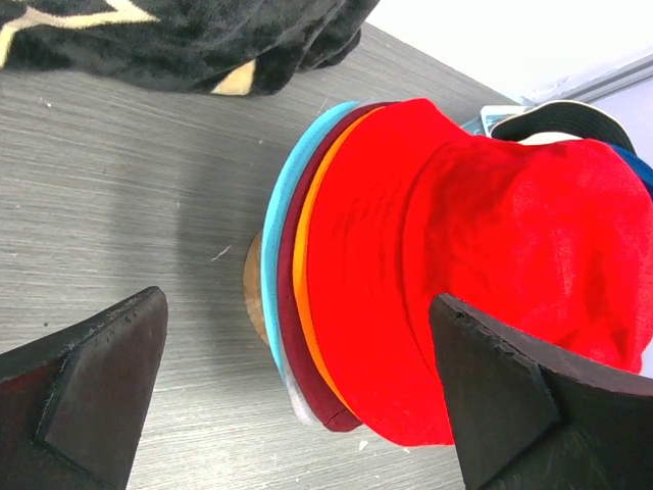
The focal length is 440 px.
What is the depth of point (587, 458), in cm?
6.7
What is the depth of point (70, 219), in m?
0.326
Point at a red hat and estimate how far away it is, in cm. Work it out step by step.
Location: (502, 224)
Edge pixels: (312, 315), (644, 188)
Size in the image = sqrt((644 - 312)**2 + (315 - 188)**2) = 355 px
Real size ~ 19.0 cm
Depth = focal length * real size / size in the image = 440 * 19.0 / 355 = 23.5 cm
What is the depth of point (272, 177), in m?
0.440
